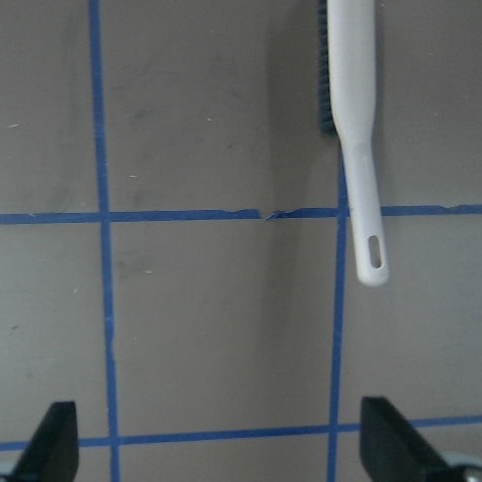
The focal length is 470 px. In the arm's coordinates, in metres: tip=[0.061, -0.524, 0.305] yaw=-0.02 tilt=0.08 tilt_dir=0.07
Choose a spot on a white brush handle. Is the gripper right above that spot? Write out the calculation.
White brush handle: pixel (350, 17)
Spot straight below the gripper: (171, 271)
Gap right in the picture ≈ 0.150 m
Gap up in the picture ≈ 0.218 m
Picture right, in the arm's axes = (cos(yaw), sin(yaw)) = (cos(-0.02), sin(-0.02)) = (1.000, -0.020)
Picture up, in the arm's axes = (-sin(yaw), cos(yaw)) = (0.020, 1.000)
Move = gap right × picture right + gap up × picture up = 0.150 × (1.000, -0.020) + 0.218 × (0.020, 1.000) = (0.154, 0.215) m
New position = tip + move = (0.061, -0.524) + (0.154, 0.215) = (0.215, -0.309) m
Distance to move = √(0.154² + 0.215²) = 0.264 m
Lined up (within 0.02 m)? 0.264 ≥ 0.02, so no
